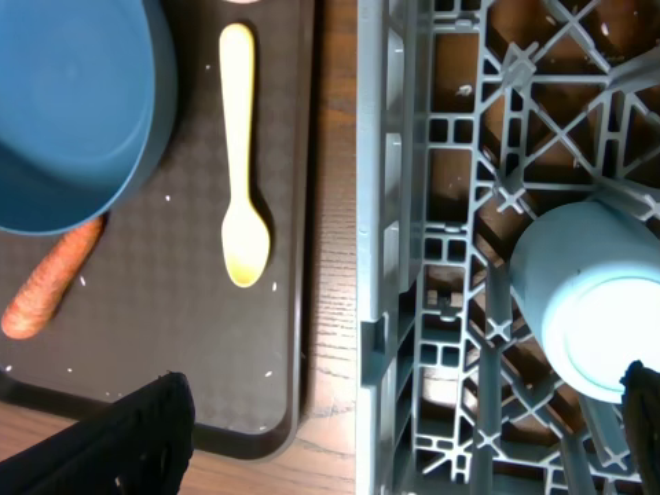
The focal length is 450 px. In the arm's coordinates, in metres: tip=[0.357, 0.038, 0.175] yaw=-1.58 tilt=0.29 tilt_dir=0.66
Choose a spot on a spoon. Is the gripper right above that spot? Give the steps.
Spoon: pixel (245, 233)
Going straight down, the gripper lands at: (454, 246)
Offset right in the picture ≈ -0.135 m
Offset up in the picture ≈ 0.003 m
Picture right, in the arm's axes = (cos(yaw), sin(yaw)) = (cos(-1.58), sin(-1.58)) = (-0.009, -1.000)
Picture up, in the arm's axes = (-sin(yaw), cos(yaw)) = (1.000, -0.009)
Move = offset right × picture right + offset up × picture up = -0.135 × (-0.009, -1.000) + 0.003 × (1.000, -0.009) = (0.004, 0.135) m
Target = tip + move = (0.357, 0.038) + (0.004, 0.135) = (0.361, 0.173) m
Length of the move = √(0.004² + 0.135²) = 0.135 m
Lined up (within 0.02 m)? 0.135 ≥ 0.02, so no
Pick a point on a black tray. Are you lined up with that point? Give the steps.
Black tray: pixel (157, 315)
Going straight down, the gripper lands at: (454, 246)
Offset right in the picture ≈ -0.215 m
Offset up in the picture ≈ -0.063 m
Picture right, in the arm's axes = (cos(yaw), sin(yaw)) = (cos(-1.58), sin(-1.58)) = (-0.009, -1.000)
Picture up, in the arm's axes = (-sin(yaw), cos(yaw)) = (1.000, -0.009)
Move = offset right × picture right + offset up × picture up = -0.215 × (-0.009, -1.000) + (-0.063) × (1.000, -0.009) = (-0.061, 0.216) m
Target = tip + move = (0.357, 0.038) + (-0.061, 0.216) = (0.296, 0.254) m
Length of the move = √((-0.061)² + 0.216²) = 0.224 m
Lined up (within 0.02 m)? 0.224 ≥ 0.02, so no
